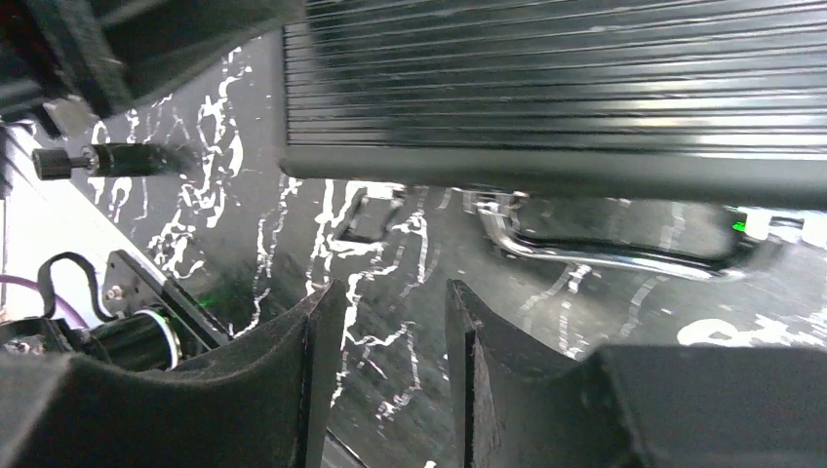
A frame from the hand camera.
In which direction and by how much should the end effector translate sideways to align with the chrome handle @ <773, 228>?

13 centimeters to the right

